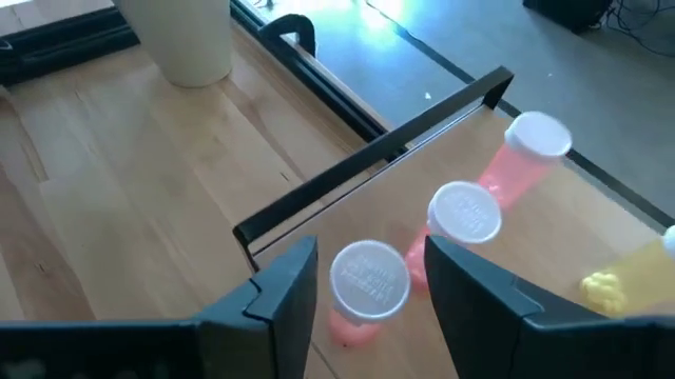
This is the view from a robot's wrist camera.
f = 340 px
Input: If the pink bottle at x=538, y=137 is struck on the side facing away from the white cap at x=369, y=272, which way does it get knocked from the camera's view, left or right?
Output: left
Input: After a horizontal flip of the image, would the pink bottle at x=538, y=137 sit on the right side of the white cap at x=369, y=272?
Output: no
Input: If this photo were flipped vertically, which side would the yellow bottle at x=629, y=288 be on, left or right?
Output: right
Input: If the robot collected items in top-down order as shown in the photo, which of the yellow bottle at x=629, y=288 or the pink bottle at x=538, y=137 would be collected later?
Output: the yellow bottle
